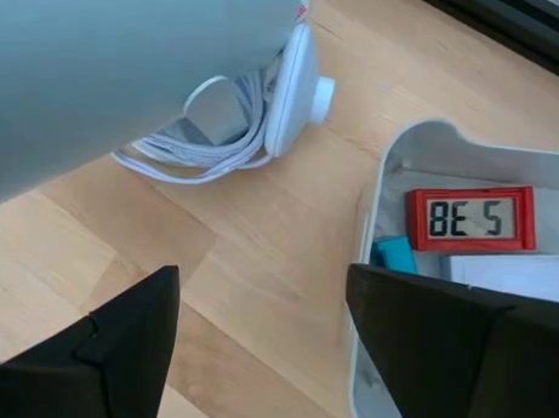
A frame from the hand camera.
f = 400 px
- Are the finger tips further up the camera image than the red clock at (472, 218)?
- No.
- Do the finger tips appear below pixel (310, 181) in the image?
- Yes.
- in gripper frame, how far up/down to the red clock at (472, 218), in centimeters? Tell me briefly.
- You'd move 2.2 centimeters down.
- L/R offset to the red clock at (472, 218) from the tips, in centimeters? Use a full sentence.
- Compared with the fingertips, the red clock at (472, 218) sits off to the side by 12.3 centimeters right.
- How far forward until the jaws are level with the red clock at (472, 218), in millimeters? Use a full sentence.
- The along-axis distance from the fingertips to the red clock at (472, 218) works out to 108 millimeters.
